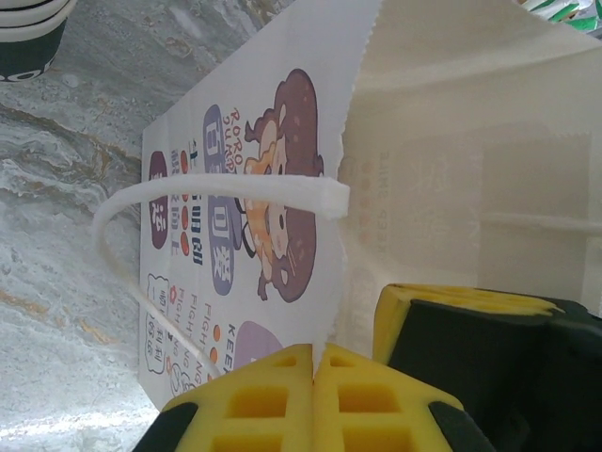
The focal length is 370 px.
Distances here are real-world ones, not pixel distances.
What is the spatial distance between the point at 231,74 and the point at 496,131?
0.433 feet

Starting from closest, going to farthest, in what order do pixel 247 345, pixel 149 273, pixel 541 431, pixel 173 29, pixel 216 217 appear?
pixel 541 431, pixel 247 345, pixel 216 217, pixel 149 273, pixel 173 29

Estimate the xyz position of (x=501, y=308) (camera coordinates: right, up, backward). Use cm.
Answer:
(5.7, -2.4, -10.6)

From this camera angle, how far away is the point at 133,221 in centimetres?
30.2

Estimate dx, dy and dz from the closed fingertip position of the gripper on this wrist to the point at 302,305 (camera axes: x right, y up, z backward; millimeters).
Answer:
(-2, 14, -5)

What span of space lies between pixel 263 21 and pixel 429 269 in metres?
0.313

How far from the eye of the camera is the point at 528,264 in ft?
0.577

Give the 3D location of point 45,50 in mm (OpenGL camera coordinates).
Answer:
(-156, 106, -219)

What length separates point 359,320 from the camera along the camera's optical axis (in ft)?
0.737

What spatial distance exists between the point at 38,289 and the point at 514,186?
316 millimetres

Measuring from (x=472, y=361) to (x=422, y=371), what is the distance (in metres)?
0.019

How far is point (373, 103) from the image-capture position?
20.6 centimetres

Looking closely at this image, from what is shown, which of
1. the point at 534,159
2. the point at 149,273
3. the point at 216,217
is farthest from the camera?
the point at 149,273

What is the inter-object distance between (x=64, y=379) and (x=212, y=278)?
202mm

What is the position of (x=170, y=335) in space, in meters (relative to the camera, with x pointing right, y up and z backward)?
(-0.079, -0.064, -0.214)

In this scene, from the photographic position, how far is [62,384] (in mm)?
271

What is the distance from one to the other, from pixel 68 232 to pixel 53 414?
0.440 feet

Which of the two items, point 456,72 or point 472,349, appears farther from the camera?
point 456,72

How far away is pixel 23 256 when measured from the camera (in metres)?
0.260

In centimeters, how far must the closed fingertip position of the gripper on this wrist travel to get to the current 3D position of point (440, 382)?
3.6

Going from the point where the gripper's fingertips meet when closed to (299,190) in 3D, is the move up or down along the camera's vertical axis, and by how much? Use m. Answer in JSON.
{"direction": "up", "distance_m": 0.042}

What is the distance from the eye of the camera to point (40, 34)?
0.192 metres

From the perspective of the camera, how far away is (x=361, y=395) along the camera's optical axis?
2.79 inches

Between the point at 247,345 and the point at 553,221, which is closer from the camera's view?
the point at 247,345

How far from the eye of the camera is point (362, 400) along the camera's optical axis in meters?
0.071

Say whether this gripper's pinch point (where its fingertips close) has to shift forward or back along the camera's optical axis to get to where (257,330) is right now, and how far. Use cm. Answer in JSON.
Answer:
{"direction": "forward", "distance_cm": 3.3}

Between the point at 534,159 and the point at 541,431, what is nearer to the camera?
the point at 541,431
